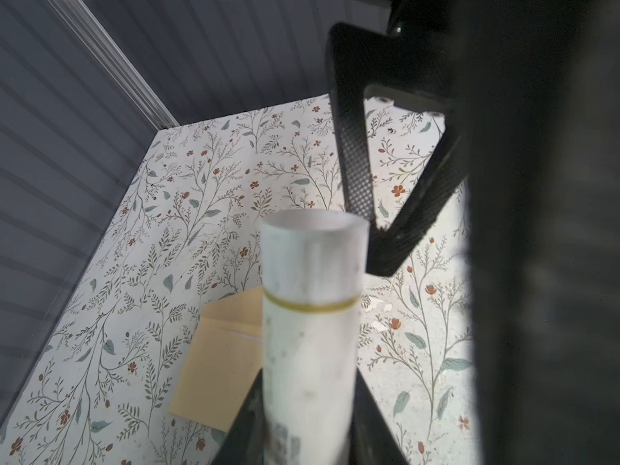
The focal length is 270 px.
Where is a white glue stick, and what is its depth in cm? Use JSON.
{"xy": [312, 381], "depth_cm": 6.1}
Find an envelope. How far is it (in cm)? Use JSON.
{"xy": [222, 363], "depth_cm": 34.5}
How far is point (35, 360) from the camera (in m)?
0.458
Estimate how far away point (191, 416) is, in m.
0.324
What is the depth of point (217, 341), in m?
0.361
